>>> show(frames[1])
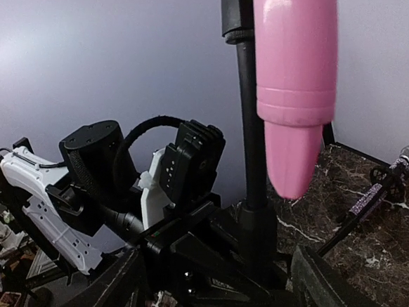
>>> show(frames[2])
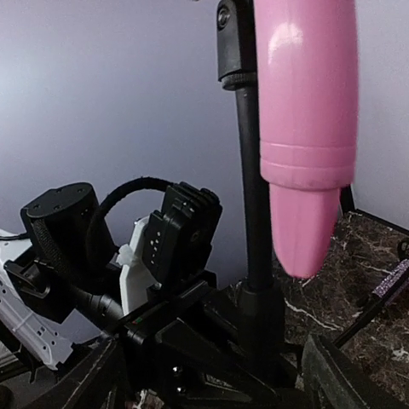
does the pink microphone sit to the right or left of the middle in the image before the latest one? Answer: right
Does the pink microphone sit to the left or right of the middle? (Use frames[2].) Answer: right
